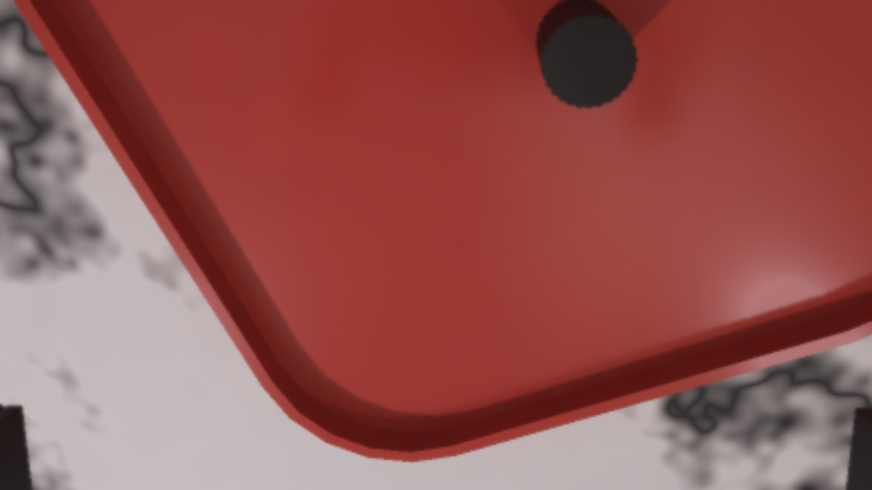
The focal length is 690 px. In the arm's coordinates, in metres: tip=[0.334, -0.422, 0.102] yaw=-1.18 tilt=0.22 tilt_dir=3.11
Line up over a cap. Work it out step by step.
Cap: at (584, 53)
Spot straight below the gripper: (465, 207)
Gap right in the image ~ 0.022 m
Gap up in the image ~ 0.043 m
Image right, in the arm's axes = (cos(yaw), sin(yaw)) = (cos(-1.18), sin(-1.18)) = (0.381, -0.925)
Image up, in the arm's axes = (-sin(yaw), cos(yaw)) = (0.925, 0.381)
Move = gap right * image right + gap up * image up = 0.022 * (0.381, -0.925) + 0.043 * (0.925, 0.381) = (0.048, -0.004) m
Goal = tip + move = (0.334, -0.422) + (0.048, -0.004) = (0.382, -0.426) m
Distance to move = sqrt(0.048**2 + (-0.004)**2) = 0.048 m
Already lined up (within 0.02 m)? 0.048 >= 0.02, so no
